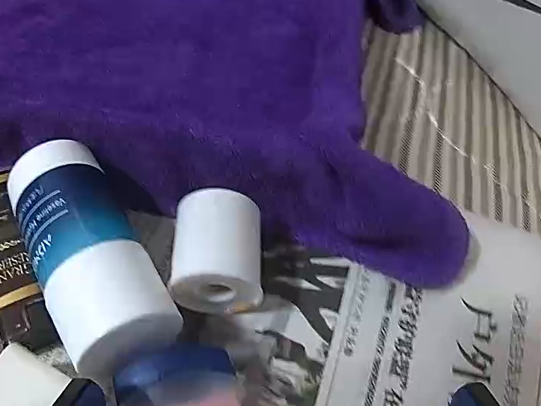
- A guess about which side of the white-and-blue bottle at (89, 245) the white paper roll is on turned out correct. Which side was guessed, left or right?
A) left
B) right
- B) right
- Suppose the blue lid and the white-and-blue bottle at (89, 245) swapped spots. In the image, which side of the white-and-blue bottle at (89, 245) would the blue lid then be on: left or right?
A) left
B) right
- A) left
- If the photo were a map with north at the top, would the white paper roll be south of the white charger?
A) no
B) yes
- A) no
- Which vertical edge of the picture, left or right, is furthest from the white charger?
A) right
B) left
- A) right
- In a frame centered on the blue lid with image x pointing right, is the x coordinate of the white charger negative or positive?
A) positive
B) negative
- B) negative
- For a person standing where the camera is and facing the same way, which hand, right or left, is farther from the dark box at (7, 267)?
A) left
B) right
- B) right
